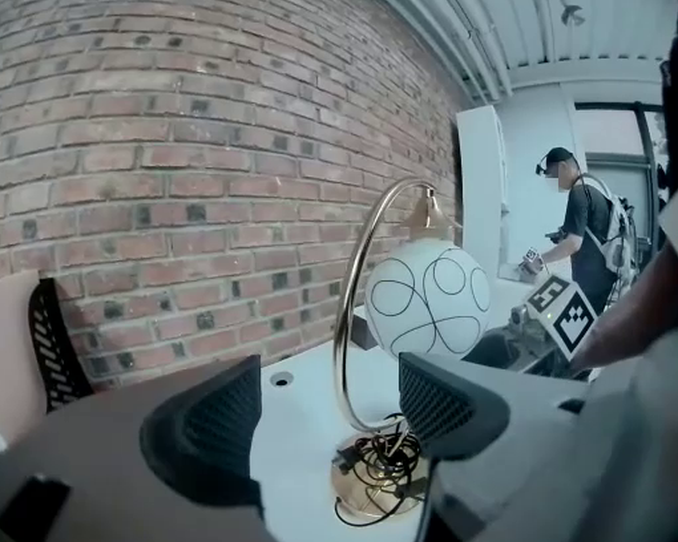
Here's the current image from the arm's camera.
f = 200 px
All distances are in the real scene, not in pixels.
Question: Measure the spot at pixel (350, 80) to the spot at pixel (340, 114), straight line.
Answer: approximately 16.8 cm

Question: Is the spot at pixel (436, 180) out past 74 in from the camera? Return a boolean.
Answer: false

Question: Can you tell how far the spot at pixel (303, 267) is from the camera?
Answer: approximately 53.4 cm

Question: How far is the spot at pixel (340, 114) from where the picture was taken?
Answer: approximately 52.7 cm

